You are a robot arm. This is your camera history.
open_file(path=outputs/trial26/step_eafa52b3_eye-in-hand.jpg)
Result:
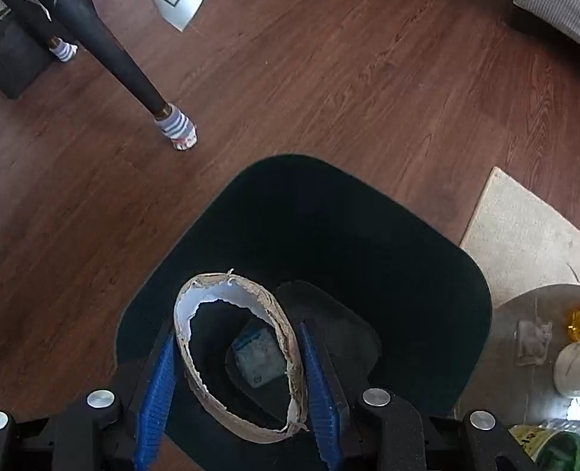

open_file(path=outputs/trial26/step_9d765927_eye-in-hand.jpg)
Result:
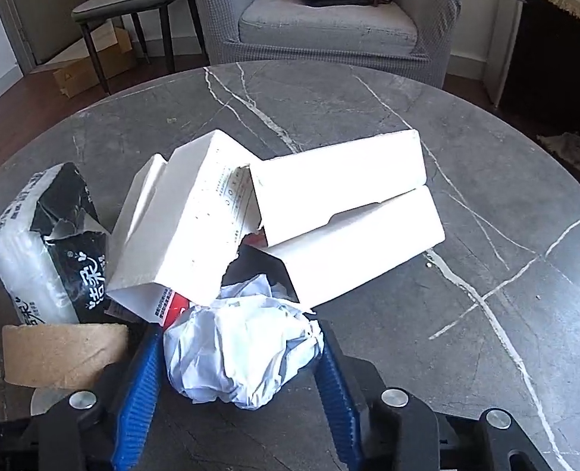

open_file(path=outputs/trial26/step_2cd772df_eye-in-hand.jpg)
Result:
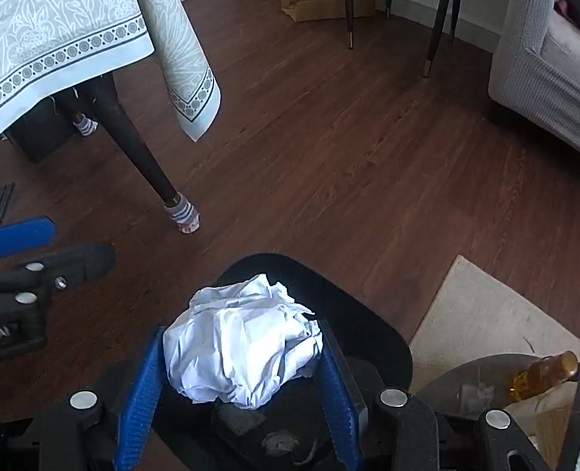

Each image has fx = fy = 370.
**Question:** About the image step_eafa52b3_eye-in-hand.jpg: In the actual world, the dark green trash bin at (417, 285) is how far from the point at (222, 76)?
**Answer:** The estimated distance from the point at (222, 76) to the dark green trash bin at (417, 285) is 0.590 meters.

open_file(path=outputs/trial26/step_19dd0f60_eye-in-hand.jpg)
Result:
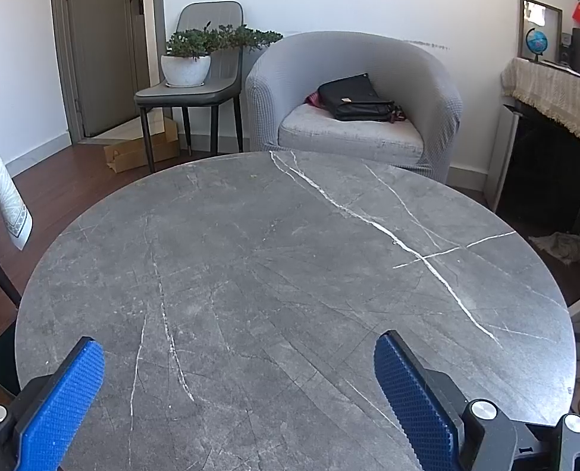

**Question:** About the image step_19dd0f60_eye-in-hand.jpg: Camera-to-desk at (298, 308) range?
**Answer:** The desk at (298, 308) appears at a camera distance of 0.254 meters.

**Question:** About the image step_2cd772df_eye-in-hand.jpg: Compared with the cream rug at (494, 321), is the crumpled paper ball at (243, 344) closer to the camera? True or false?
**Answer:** True.

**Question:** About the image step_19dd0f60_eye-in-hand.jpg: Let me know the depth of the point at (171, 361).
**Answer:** The point at (171, 361) is at a depth of 0.207 meters.

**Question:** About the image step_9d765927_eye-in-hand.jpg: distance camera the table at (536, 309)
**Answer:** Relative to the camera, the table at (536, 309) sits at a depth of 0.147 meters.

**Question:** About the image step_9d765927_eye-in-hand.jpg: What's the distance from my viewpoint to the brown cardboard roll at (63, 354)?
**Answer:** Relative to the camera, the brown cardboard roll at (63, 354) sits at a depth of 0.091 meters.

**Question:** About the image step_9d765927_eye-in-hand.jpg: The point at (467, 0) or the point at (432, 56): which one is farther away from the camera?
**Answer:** For the point at (467, 0) versus the point at (432, 56), the deeper object is the point at (467, 0).

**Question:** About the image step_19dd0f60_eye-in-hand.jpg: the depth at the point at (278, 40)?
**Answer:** The camera depth at the point at (278, 40) is 1.429 meters.

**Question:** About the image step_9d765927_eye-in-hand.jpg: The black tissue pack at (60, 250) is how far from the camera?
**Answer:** Along the camera's viewing axis, the black tissue pack at (60, 250) is 0.093 meters out.

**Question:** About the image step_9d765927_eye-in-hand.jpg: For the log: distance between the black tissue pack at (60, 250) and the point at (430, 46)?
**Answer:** The estimated distance from the point at (430, 46) to the black tissue pack at (60, 250) is 0.988 meters.

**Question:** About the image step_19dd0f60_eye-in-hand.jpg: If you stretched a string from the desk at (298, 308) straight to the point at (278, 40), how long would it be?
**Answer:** A string stretched from the desk at (298, 308) to the point at (278, 40) would measure 1.480 meters.

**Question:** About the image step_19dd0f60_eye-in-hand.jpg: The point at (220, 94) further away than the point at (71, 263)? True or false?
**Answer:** True.

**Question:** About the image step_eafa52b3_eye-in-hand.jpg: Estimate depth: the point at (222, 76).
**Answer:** Looking through the camera, the point at (222, 76) is about 0.695 meters away.

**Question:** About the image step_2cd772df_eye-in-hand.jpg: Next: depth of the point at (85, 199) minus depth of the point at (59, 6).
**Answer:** The front-to-back separation from the point at (59, 6) back to the point at (85, 199) is 0.554 meters.

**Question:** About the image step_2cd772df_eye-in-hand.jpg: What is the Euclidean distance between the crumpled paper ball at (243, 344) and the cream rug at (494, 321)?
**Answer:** The straight-line distance between the crumpled paper ball at (243, 344) and the cream rug at (494, 321) is 0.684 meters.

